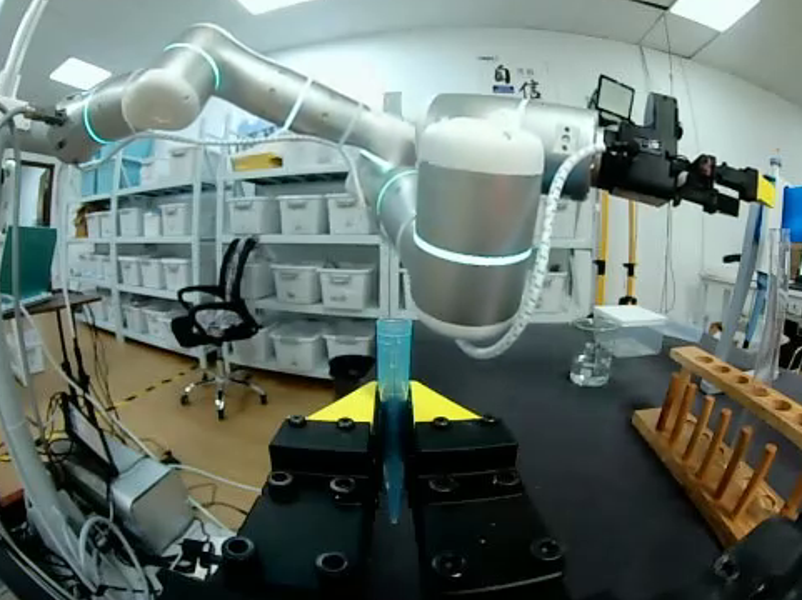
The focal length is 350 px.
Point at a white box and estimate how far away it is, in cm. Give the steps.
Position in the image: (349, 284)
Edges: (345, 267), (348, 308)
Size in pixels = √((348 − 345)² + (308 − 267)²) = 41 px
Real size ≈ 23.9 cm
Depth = focal length × real size ÷ size in pixels = 350 × 23.9 ÷ 41 = 204.0 cm
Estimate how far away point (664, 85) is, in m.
2.004
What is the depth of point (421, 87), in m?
2.388
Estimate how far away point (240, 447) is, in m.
1.334
